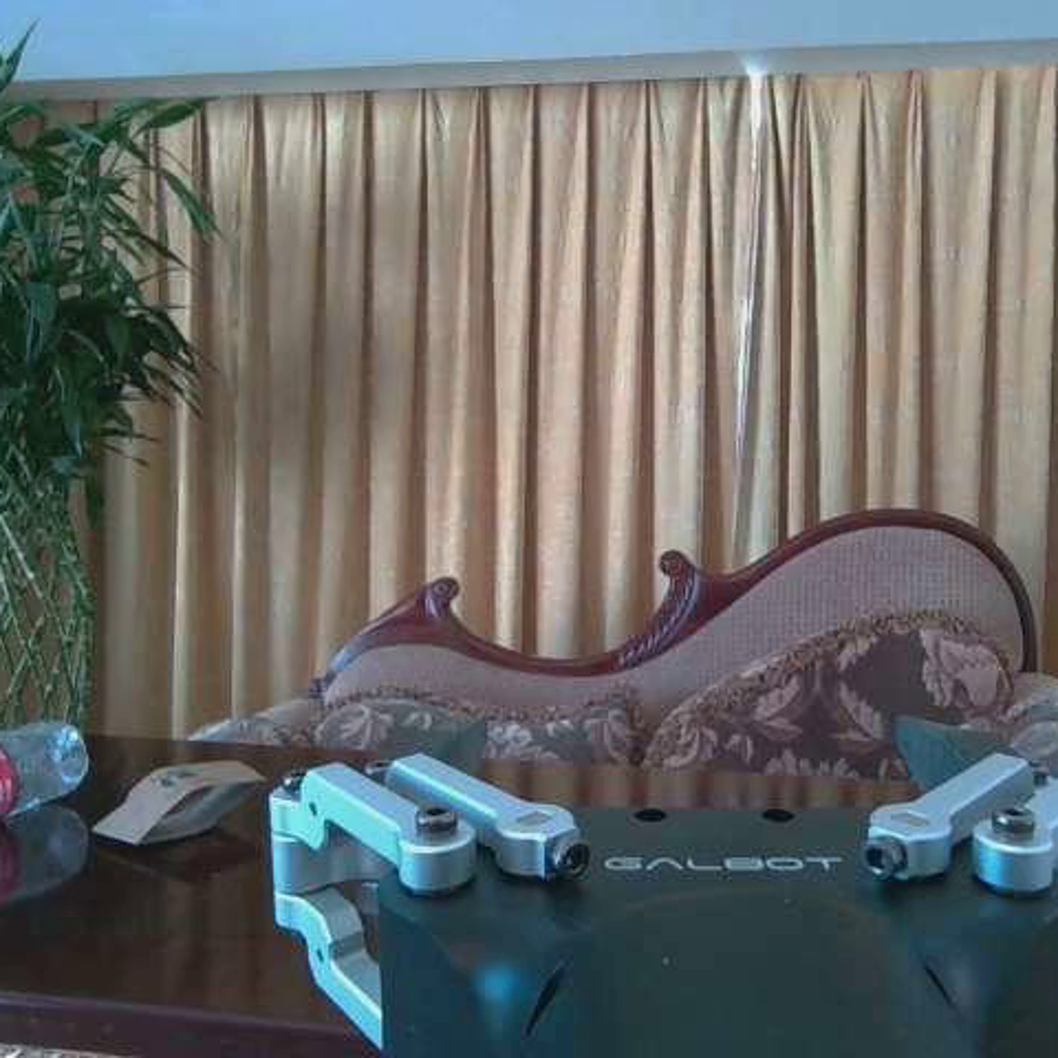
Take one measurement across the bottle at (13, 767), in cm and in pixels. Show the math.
Physical size ≈ 6.2 cm
Edge pixels: (1, 732), (27, 807)
Apparent size = √((27 - 1)² + (807 - 732)²) = 79 px
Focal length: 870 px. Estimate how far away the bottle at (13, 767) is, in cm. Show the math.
Depth = focal length × physical size / apparent size = 870 × 6.2 / 79 = 68.3 cm
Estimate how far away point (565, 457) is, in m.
2.590
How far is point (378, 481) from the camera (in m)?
2.686
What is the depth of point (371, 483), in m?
2.689
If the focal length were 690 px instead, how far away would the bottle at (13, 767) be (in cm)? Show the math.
Depth = focal length × physical size / apparent size = 690 × 6.2 / 79 = 54.2 cm
